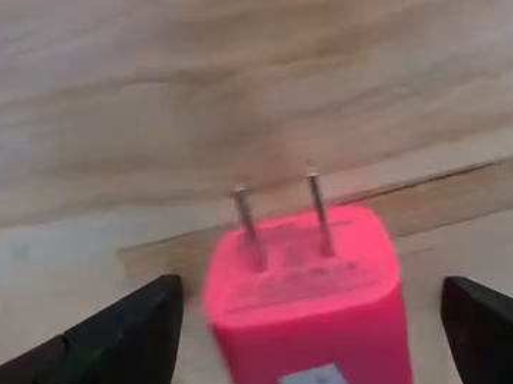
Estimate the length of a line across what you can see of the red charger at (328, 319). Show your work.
Real span ~ 3.1 cm
Endpoints: (214, 336), (405, 309)
Span in the image = sqrt((405 - 214)**2 + (336 - 309)**2) = 193 px
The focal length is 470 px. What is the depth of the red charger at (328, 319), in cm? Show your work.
Distance = focal length * real span / span in the image = 470 * 3.1 / 193 = 7.5 cm
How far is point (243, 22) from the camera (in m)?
0.085
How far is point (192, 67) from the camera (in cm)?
8.9
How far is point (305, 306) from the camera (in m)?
0.074
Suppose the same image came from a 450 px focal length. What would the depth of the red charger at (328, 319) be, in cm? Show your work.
Distance = focal length * real span / span in the image = 450 * 3.1 / 193 = 7.2 cm
